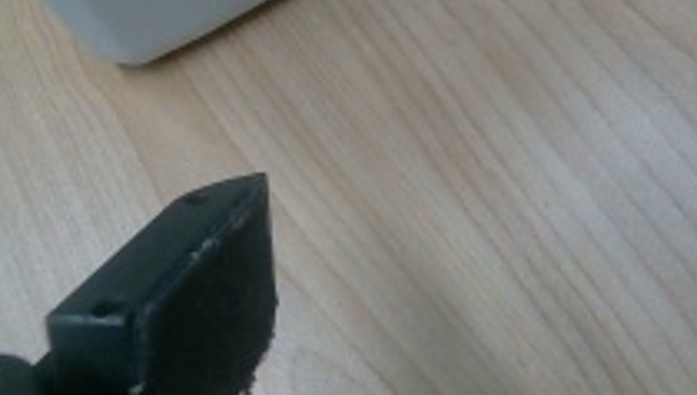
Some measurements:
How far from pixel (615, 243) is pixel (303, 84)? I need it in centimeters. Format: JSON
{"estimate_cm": 8.6}
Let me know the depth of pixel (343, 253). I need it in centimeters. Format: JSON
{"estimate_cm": 16.0}
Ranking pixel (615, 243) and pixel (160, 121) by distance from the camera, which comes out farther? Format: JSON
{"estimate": "pixel (160, 121)"}
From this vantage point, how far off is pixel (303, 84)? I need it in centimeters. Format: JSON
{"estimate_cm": 18.4}
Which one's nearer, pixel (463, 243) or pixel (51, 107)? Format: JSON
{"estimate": "pixel (463, 243)"}
